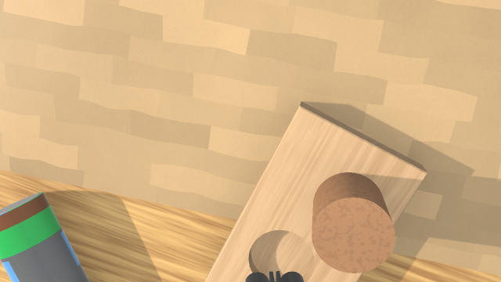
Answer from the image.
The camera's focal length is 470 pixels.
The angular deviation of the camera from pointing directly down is 16°.
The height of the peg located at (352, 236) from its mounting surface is 0.03 m.
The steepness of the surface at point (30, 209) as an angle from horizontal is 64°.
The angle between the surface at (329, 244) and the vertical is 90°.
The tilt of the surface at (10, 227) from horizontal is 23°.
